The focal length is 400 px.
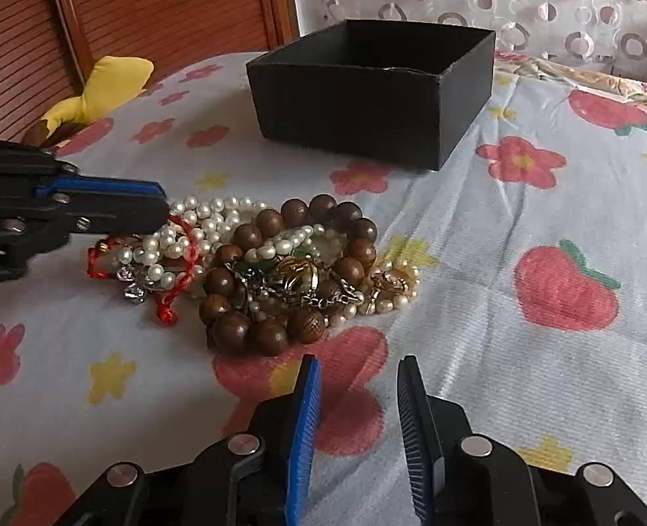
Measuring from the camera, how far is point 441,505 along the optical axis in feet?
0.211

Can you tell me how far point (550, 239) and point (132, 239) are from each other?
7.72 inches

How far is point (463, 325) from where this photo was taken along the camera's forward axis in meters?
0.143

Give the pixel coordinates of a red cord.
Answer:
[194,254]

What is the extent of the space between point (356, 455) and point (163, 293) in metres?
0.112

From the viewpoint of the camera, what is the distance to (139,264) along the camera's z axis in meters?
0.173

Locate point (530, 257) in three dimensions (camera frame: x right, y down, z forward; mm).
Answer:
(91, -3, 161)

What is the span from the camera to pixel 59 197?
12.8 centimetres

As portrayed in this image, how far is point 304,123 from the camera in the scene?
0.237 metres

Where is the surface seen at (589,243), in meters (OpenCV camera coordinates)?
(0.125, -0.010, 0.160)

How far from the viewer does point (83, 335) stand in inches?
6.65

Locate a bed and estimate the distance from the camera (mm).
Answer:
[590,193], 184 mm

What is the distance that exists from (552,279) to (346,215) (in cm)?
9.6

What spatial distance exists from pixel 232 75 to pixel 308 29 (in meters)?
2.071

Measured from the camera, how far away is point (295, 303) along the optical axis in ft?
0.487

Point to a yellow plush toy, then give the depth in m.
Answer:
[99, 91], 0.597 m

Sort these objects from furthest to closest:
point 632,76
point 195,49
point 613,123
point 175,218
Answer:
point 632,76
point 195,49
point 613,123
point 175,218

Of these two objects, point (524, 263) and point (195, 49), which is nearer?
point (524, 263)

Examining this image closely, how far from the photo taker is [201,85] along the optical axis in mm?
396

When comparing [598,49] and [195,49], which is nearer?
[195,49]
